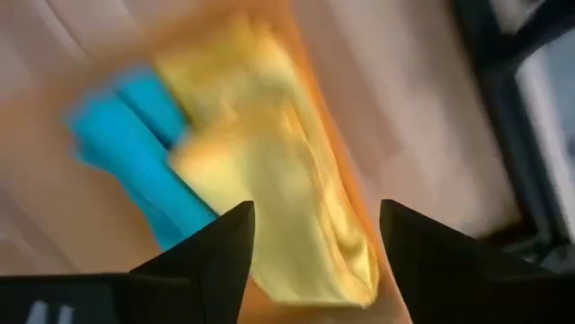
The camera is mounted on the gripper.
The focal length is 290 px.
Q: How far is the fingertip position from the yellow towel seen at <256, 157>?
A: 8.6 centimetres
